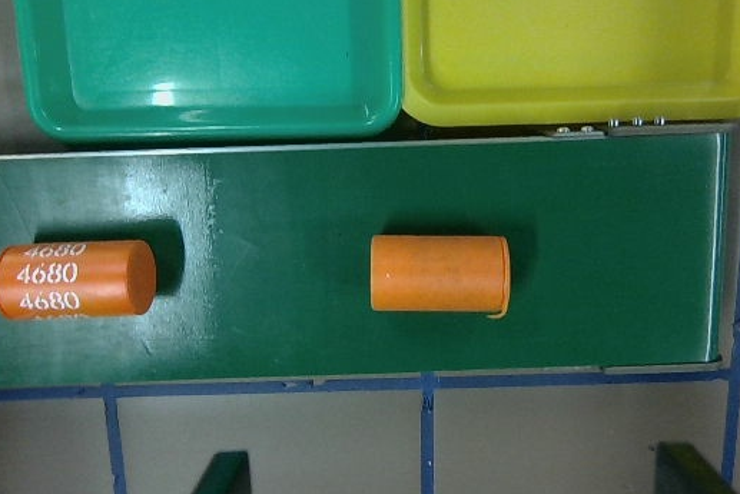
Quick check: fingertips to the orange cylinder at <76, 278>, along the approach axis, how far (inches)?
Roughly 9.3 inches.

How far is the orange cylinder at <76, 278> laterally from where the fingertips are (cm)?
20.4 centimetres left.

